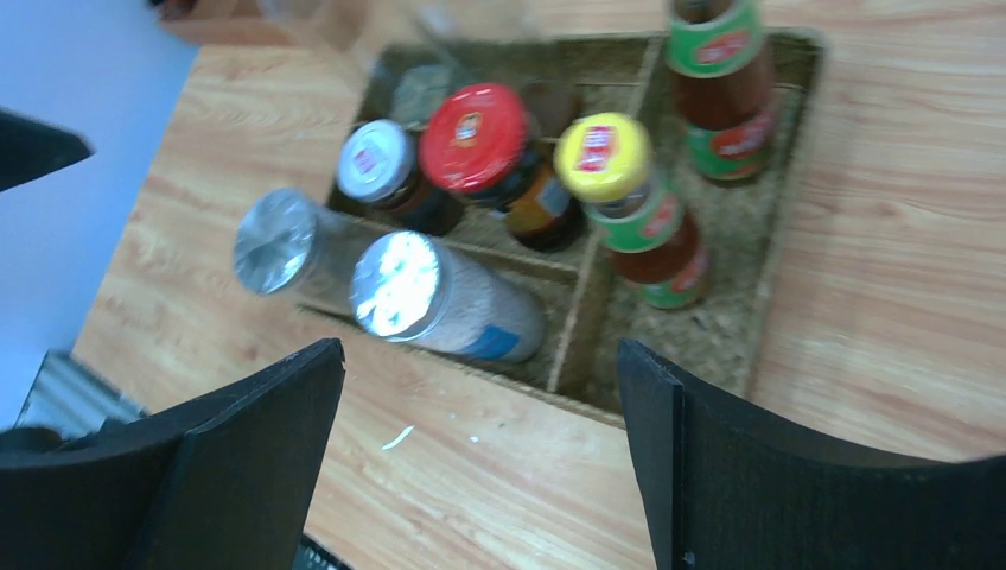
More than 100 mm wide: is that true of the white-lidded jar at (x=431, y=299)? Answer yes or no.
No

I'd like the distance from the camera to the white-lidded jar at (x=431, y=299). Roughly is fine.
Roughly 26 cm from the viewpoint.

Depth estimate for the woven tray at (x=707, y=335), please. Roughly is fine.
The camera is 33 cm from the woven tray at (x=707, y=335).

